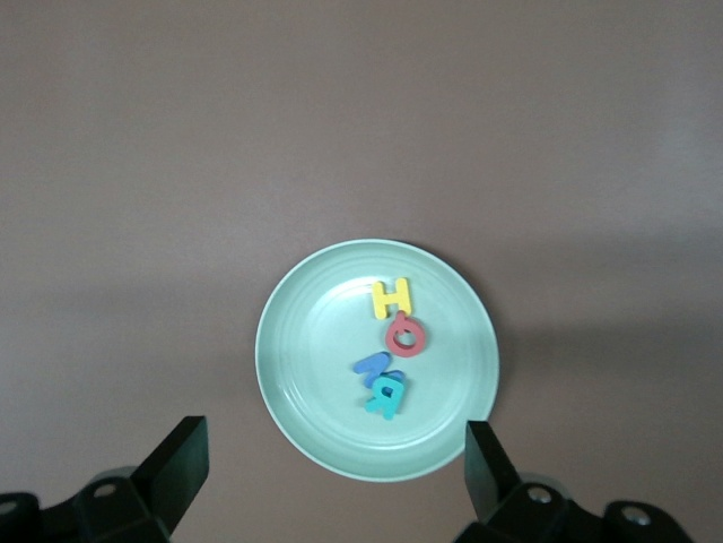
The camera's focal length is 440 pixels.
Query: i need the depth for the pale mint-green round plate at (297, 385)
Measure in cm.
Result: 38.4 cm
Query: How much more remote from the camera is the surface at (19, 44) than the surface at (647, 496)? Measure in cm.
Result: 7.8 cm
Query: The surface at (345, 236) is how far from the camera? Measure in cm.
Result: 37.6 cm
Query: Tell me the distance from the viewpoint to the surface at (637, 264). Measure in cm.
Result: 33.5 cm
Query: Checking: how far is the surface at (423, 20) from my camera right now? Measure in cm.
Result: 35.1 cm
Query: how far the surface at (636, 34) from the pale mint-green round plate at (297, 385)
Measure in cm.
Result: 38.4 cm
